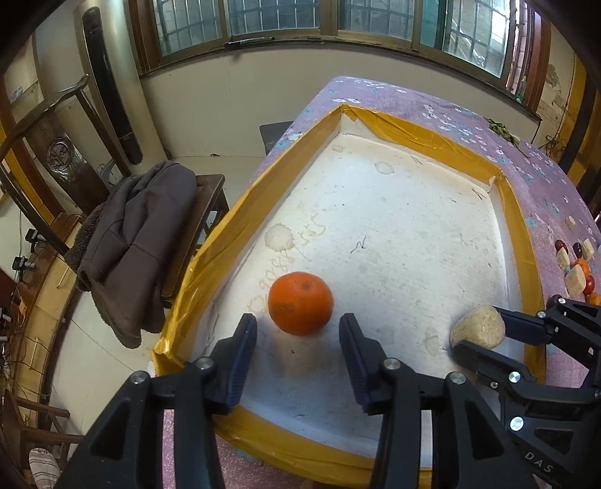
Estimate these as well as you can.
Should a person facing the camera turn left to look at the cloth at (120, 255)? No.
Would you be wrong to say the cloth at (120, 255) is in neither the centre nor the left of the picture? Yes.
